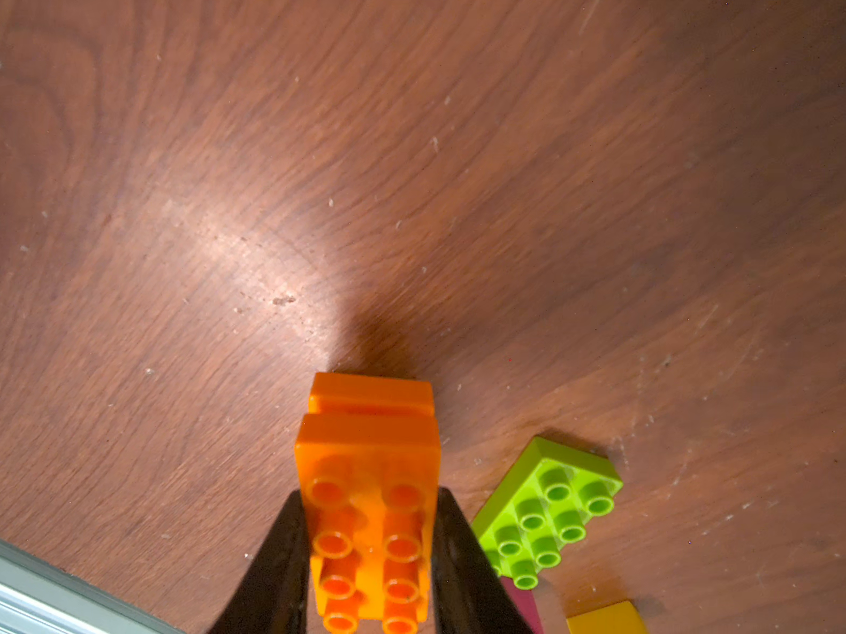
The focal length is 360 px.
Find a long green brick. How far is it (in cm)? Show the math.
Pixel: (561, 485)
Endpoints: (508, 472), (577, 541)
Span in the image = sqrt((577 - 508)^2 + (541 - 472)^2) = 98 px
Physical span ≈ 3.4 cm
Depth = focal length * physical span / span in the image = 360 * 3.4 / 98 = 12.5 cm
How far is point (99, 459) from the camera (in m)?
0.147
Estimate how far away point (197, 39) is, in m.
0.084
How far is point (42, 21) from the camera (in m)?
0.084
